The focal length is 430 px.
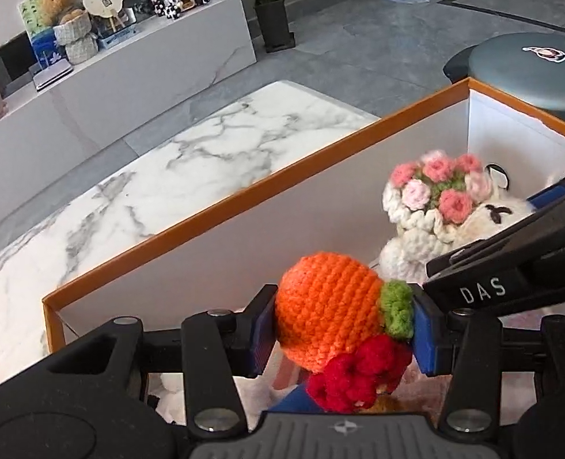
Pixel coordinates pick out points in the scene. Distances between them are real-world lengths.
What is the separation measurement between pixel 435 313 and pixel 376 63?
1501 millimetres

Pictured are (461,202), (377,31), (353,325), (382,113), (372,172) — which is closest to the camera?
(353,325)

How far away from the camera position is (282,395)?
0.20 metres

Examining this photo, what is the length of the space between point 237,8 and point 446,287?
63.87 inches

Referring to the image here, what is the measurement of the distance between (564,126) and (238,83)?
1489 mm

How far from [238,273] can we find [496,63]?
466mm

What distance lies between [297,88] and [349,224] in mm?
333

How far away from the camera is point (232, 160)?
0.46 m

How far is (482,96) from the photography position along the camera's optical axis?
0.25 meters

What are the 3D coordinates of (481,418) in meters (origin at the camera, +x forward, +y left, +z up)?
(0.060, -0.031, -0.032)

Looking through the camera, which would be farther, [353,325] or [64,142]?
[64,142]

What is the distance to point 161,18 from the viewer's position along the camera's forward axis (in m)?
1.45

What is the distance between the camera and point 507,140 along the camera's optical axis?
250 mm

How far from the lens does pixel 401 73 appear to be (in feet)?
4.48

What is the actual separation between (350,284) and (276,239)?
0.12m

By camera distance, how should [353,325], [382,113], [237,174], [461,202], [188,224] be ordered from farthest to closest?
[382,113] > [237,174] > [188,224] > [461,202] > [353,325]

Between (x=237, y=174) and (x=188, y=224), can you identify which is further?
(x=237, y=174)

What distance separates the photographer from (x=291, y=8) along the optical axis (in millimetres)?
1911

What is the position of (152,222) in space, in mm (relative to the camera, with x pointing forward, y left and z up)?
(416, 130, 6)

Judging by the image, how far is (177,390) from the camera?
20.5cm

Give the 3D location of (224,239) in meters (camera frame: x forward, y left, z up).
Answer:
(0.229, 0.031, -0.005)

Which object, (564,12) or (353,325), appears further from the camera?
(564,12)

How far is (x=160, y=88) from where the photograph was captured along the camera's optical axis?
4.830 feet
